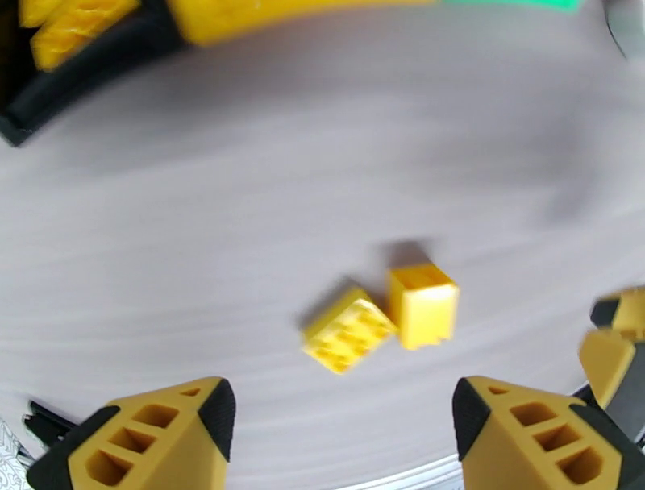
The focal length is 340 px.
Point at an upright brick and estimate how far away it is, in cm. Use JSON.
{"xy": [421, 305], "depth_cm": 18.0}
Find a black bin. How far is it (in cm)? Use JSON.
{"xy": [81, 72], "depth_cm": 10.3}
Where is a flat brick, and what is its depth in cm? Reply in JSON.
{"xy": [347, 330], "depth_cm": 19.0}
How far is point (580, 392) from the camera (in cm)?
33.8
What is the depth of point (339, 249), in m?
0.195
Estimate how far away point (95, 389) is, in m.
0.189
